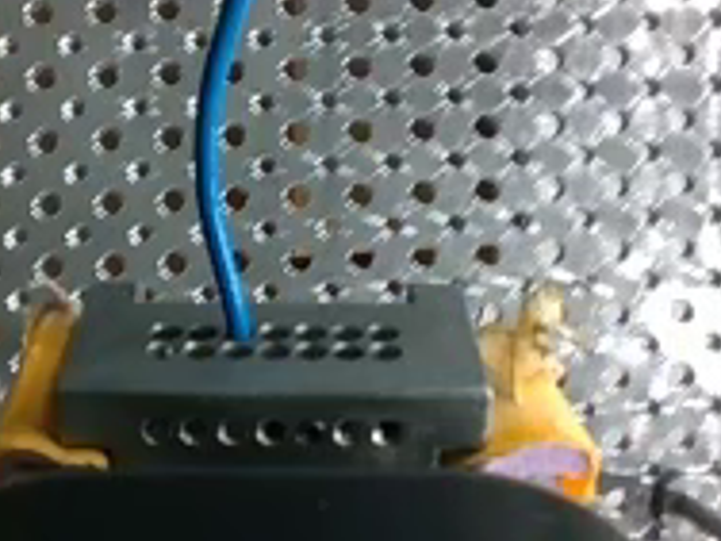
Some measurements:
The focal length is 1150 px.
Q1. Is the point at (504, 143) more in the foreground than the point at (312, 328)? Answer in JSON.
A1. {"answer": false}

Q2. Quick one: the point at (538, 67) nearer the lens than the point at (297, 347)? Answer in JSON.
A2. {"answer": false}

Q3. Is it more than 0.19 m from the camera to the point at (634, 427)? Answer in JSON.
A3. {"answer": true}

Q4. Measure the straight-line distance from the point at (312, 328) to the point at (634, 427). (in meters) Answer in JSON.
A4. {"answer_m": 0.272}

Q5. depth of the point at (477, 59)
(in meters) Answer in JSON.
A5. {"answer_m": 0.371}

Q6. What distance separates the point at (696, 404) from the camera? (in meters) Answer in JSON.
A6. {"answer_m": 0.376}

